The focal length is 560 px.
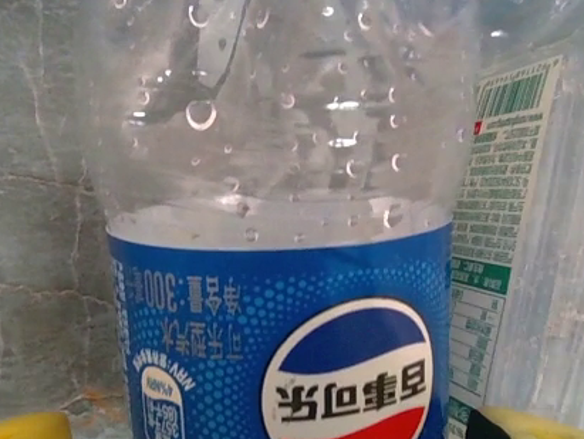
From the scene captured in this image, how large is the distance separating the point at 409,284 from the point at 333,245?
1.3 centimetres

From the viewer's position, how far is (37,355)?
114 mm

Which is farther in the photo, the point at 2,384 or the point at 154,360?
the point at 2,384

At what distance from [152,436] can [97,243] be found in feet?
0.168

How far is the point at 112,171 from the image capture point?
79 mm

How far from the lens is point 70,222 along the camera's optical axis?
11.6 cm

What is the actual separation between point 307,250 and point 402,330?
1.8 cm

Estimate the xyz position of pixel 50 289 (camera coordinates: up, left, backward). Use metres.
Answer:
(-0.015, 0.051, -0.115)

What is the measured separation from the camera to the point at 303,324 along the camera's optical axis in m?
0.072

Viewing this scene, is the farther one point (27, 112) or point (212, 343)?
point (27, 112)

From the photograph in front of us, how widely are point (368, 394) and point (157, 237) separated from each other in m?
0.035

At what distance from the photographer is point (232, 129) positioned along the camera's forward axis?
74 mm

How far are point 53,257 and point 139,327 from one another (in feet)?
0.157

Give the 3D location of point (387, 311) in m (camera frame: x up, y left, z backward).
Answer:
(-0.012, -0.013, -0.075)

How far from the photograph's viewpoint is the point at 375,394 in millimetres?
75

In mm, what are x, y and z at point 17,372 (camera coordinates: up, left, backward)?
(-32, 58, -113)

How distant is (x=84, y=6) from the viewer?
0.381 feet

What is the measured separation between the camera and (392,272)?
0.076m

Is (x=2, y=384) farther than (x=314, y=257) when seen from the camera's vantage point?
Yes

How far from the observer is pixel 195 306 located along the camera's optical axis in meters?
0.073
